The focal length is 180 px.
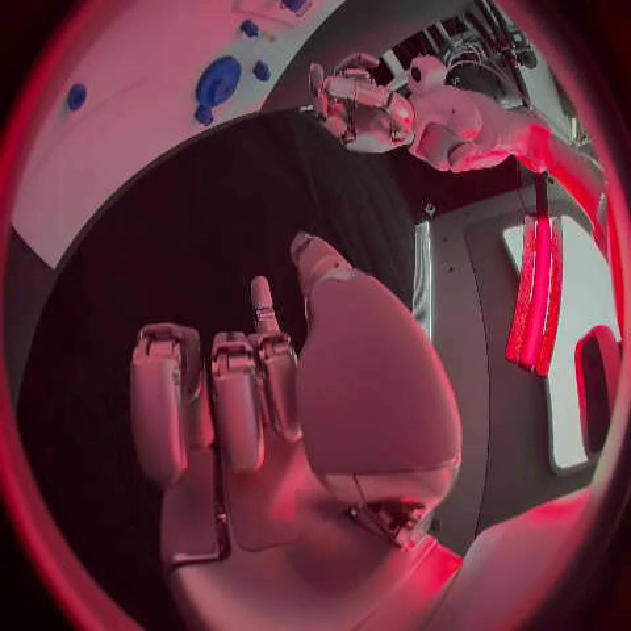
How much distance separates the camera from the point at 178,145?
161mm
